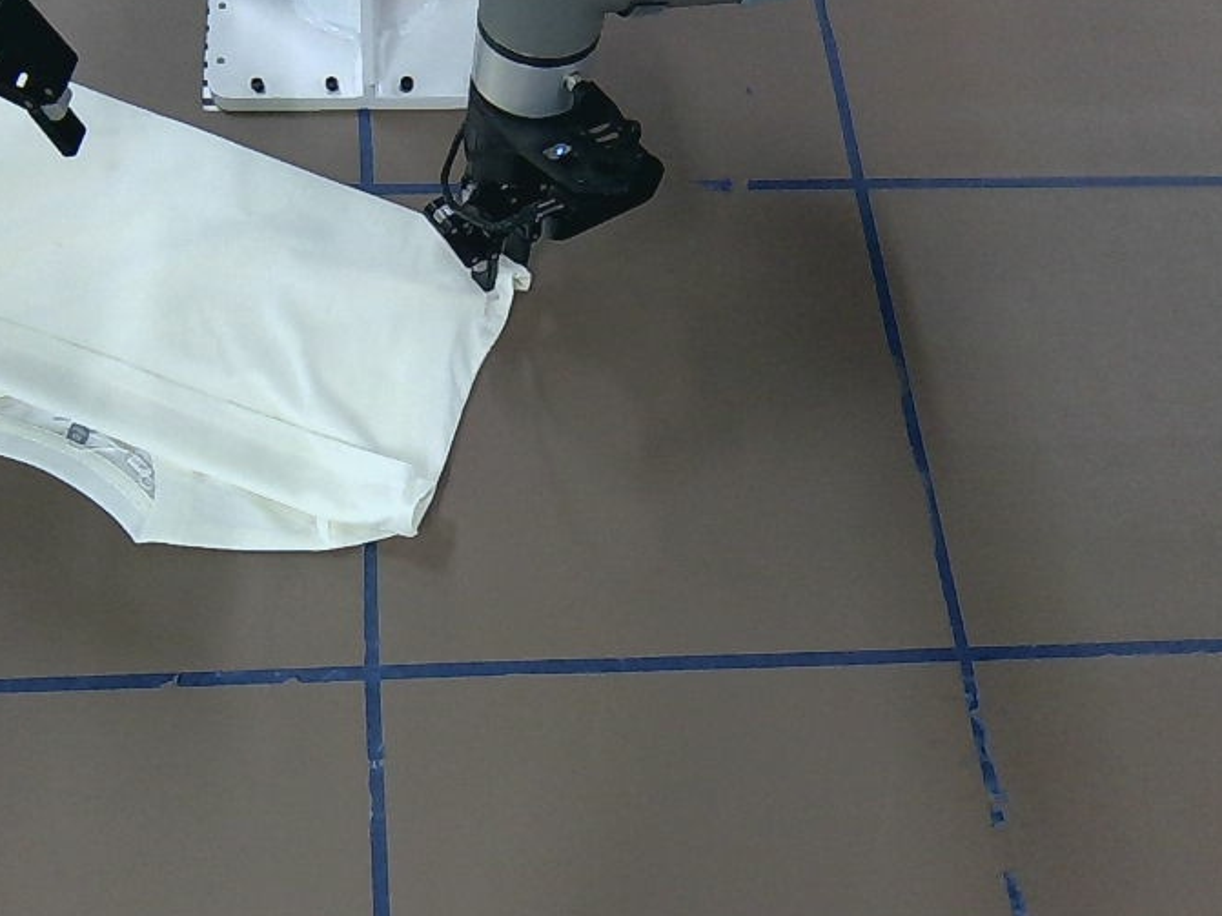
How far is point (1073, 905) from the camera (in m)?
0.787
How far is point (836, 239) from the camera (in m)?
1.007
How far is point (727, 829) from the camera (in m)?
0.801
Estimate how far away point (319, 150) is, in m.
1.013
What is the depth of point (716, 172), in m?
1.017
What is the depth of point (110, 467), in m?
0.894
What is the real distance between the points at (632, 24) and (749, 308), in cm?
29.4
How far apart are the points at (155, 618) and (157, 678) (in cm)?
4.4
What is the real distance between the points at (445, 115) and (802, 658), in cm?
51.8
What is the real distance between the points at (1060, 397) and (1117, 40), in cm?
38.5
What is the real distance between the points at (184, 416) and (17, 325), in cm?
14.6
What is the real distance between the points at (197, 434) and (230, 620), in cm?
14.2
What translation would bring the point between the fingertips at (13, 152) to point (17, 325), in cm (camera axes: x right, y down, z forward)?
-6.4, 7.4, 18.7
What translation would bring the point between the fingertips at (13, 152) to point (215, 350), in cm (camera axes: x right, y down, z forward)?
8.1, 9.2, 19.0
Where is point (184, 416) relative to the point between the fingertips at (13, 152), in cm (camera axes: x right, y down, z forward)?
6.4, 14.2, 16.5
